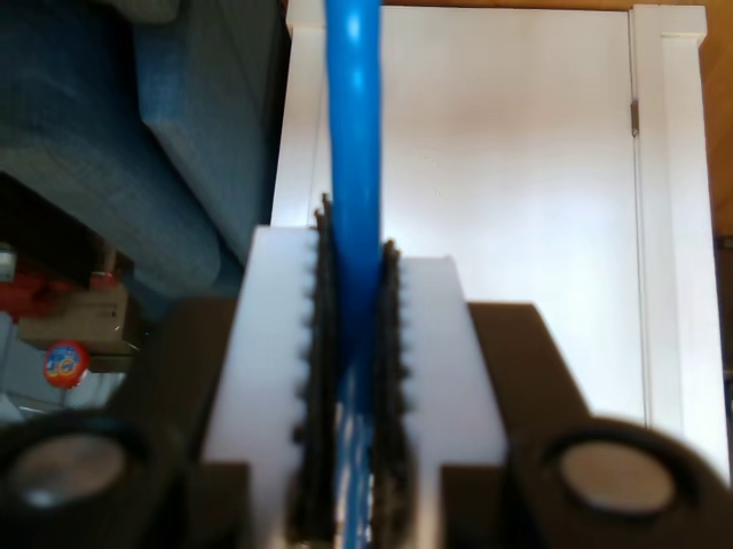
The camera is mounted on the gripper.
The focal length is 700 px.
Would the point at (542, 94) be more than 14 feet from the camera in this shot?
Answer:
nope
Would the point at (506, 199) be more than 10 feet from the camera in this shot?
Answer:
nope
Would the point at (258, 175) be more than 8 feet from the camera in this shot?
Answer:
nope
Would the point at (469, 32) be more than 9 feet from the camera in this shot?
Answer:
nope
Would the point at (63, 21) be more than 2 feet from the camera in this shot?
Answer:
yep
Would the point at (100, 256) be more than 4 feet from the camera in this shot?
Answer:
yep
